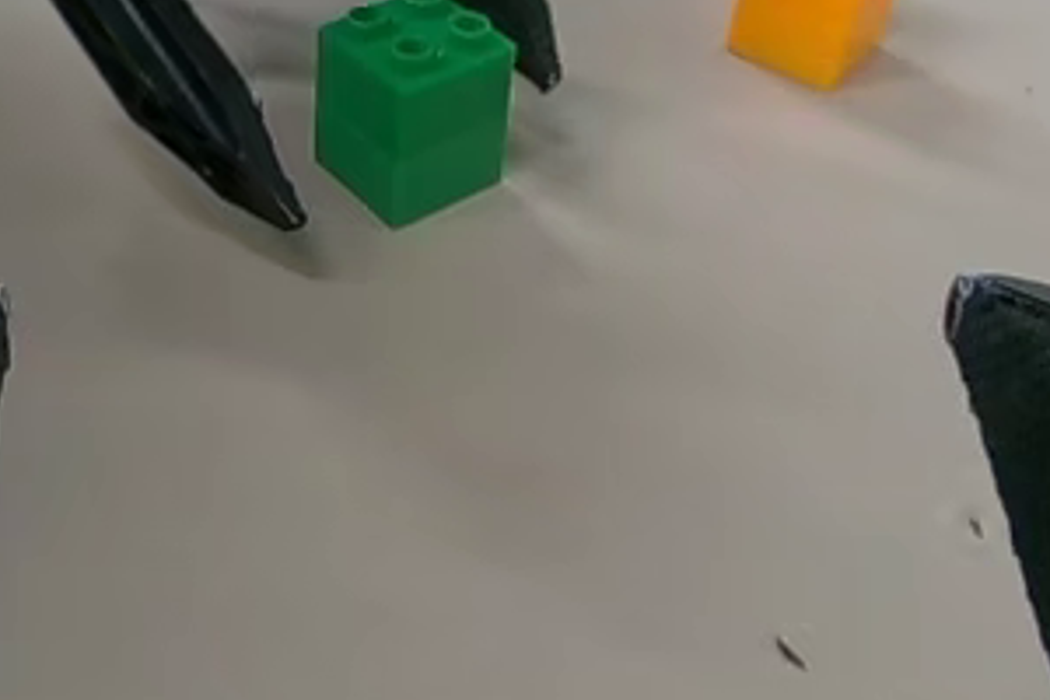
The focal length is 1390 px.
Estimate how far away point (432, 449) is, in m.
0.24
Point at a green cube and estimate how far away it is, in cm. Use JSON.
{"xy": [418, 71], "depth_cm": 27.3}
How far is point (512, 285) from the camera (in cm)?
27.6
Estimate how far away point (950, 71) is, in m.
0.34
